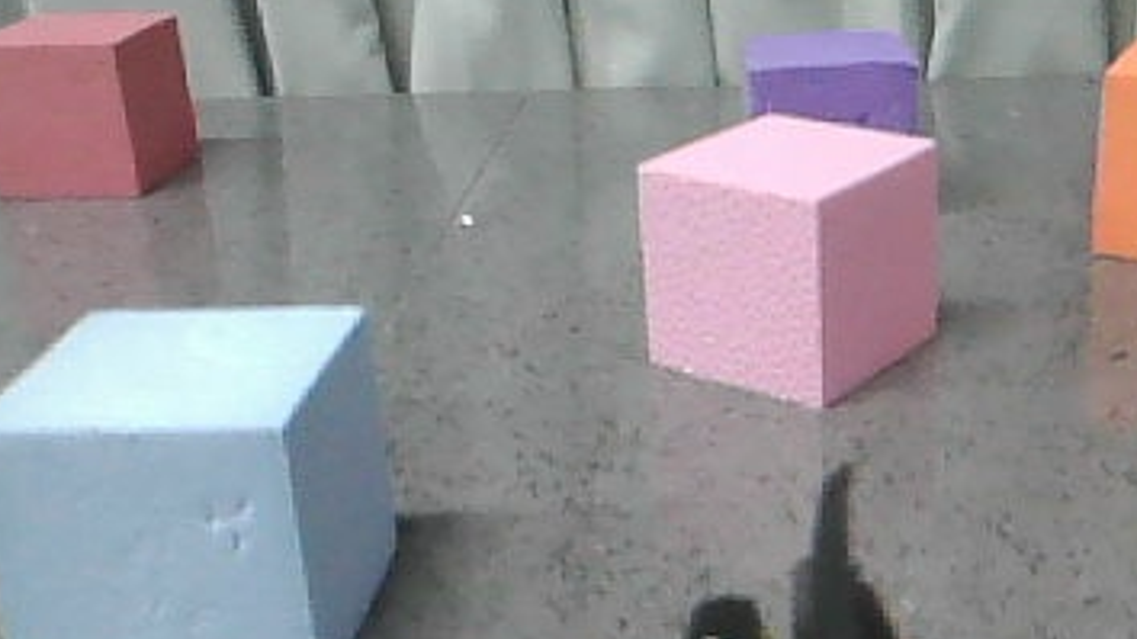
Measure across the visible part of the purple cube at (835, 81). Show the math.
Physical span ≈ 5.8 cm
Edges: (749, 81), (916, 81)
Apparent span = 916 - 749 = 167 px
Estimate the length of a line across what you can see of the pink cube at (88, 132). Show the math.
Physical span ≈ 7.5 cm
Edges: (69, 14), (99, 198)
Apparent span = √((99 - 69)² + (198 - 14)²) = 186 px
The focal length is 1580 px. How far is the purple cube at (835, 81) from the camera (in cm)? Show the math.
Depth = focal length × physical span / apparent span = 1580 × 5.8 / 167 = 54.9 cm
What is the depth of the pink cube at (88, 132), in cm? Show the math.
Depth = focal length × physical span / apparent span = 1580 × 7.5 / 186 = 63.7 cm
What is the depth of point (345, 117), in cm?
73.3
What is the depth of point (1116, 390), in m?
0.43
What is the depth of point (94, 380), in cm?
31.1
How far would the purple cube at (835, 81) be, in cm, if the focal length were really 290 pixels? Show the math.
Depth = focal length × physical span / apparent span = 290 × 5.8 / 167 = 10.1 cm
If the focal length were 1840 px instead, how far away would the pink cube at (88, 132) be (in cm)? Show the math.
Depth = focal length × physical span / apparent span = 1840 × 7.5 / 186 = 74.2 cm
